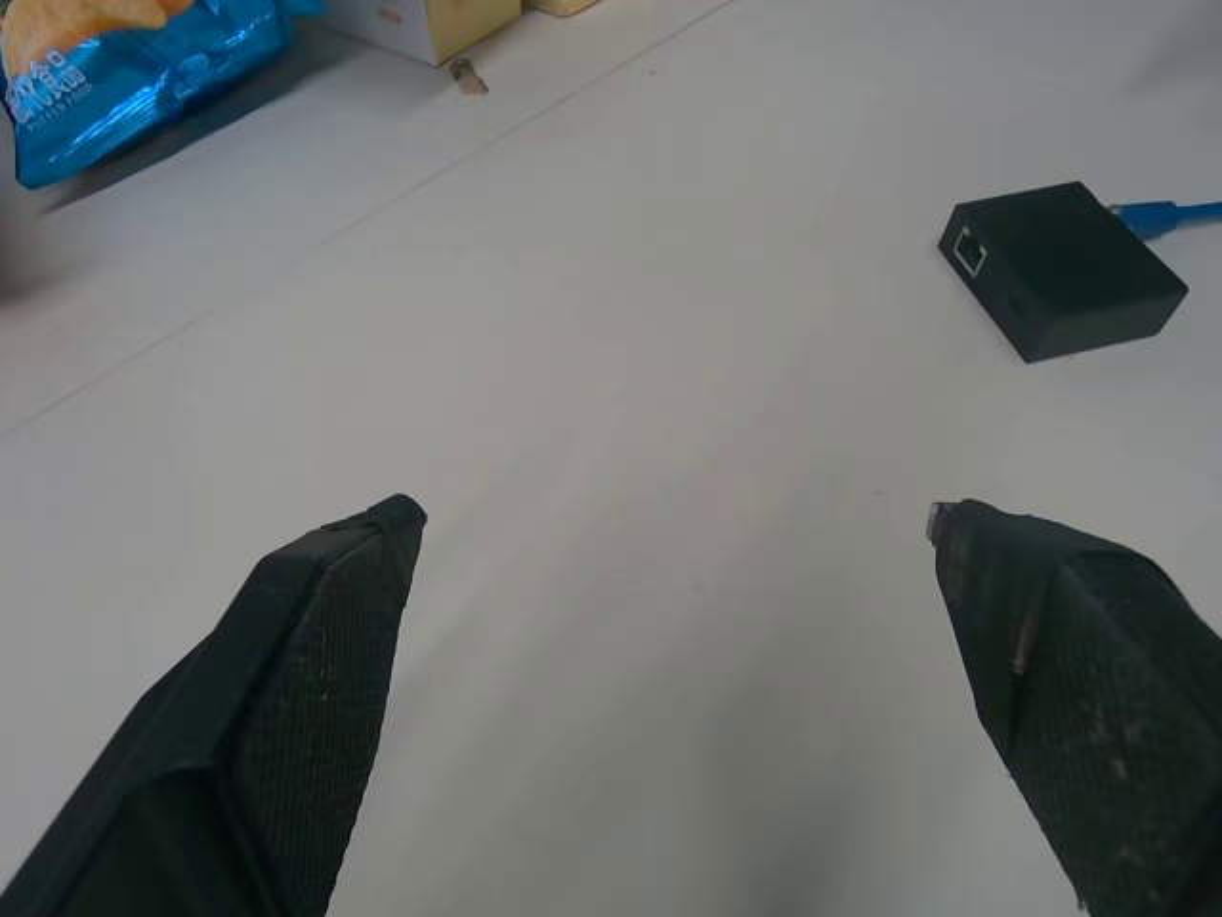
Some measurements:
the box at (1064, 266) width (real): 60 mm
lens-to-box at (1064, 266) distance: 216 mm
